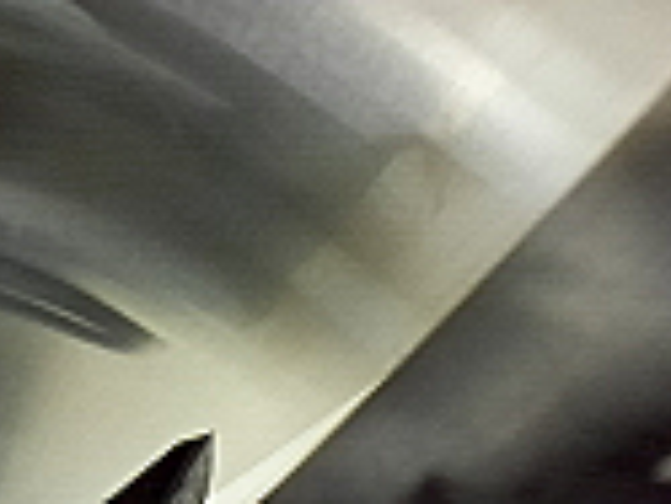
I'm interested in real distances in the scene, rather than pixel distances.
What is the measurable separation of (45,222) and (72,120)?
0.050 metres

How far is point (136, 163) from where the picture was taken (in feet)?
0.551

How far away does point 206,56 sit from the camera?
0.477 ft

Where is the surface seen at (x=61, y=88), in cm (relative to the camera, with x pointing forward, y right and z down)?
(14.0, -8.2, -4.9)

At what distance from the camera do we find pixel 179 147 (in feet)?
0.546

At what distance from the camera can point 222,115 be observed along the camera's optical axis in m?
0.161

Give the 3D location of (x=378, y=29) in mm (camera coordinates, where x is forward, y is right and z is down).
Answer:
(154, 13, -71)

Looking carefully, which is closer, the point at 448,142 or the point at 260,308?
the point at 448,142

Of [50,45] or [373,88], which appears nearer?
[50,45]

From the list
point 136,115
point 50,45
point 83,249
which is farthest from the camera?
point 83,249

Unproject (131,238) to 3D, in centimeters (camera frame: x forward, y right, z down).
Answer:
(19.5, -8.5, -0.6)

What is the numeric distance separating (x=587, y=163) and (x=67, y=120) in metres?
0.203

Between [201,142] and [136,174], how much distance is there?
0.028 m

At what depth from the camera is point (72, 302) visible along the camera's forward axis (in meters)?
0.212

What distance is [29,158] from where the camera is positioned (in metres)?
0.155

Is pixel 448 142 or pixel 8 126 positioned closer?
pixel 8 126

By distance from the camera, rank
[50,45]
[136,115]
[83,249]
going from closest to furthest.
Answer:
1. [50,45]
2. [136,115]
3. [83,249]

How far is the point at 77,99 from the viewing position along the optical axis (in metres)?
0.144

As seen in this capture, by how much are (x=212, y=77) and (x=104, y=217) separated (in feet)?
0.243

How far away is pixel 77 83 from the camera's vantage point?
14.0cm

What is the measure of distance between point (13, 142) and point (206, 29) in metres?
0.073

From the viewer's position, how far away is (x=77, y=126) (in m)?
0.151
